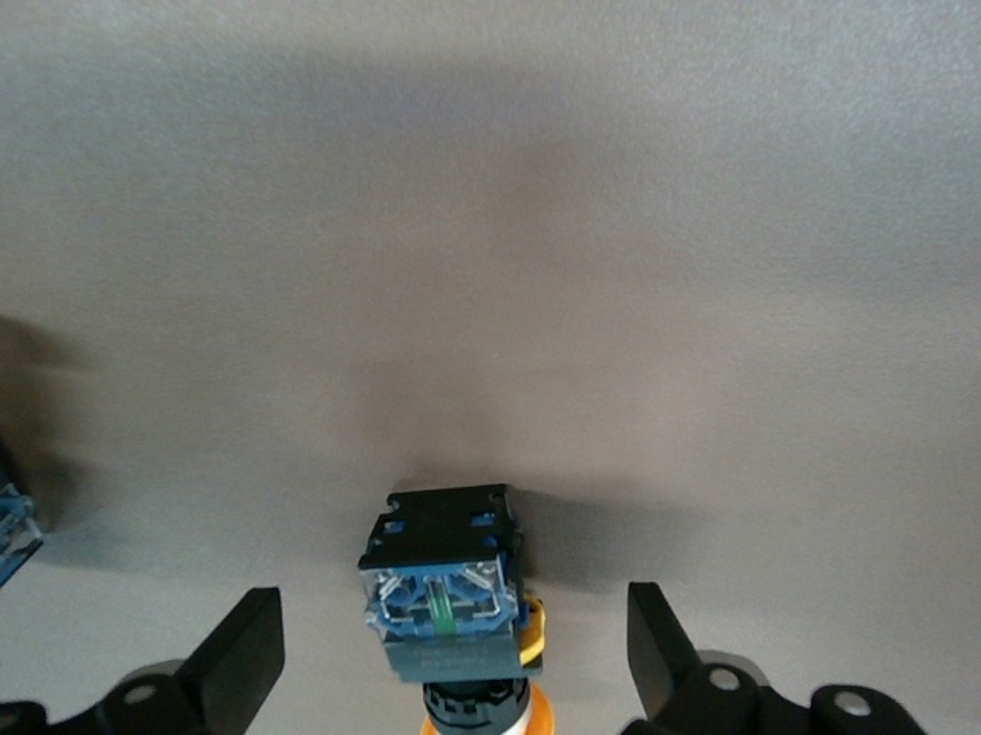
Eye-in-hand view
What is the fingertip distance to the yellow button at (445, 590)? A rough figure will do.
3 centimeters
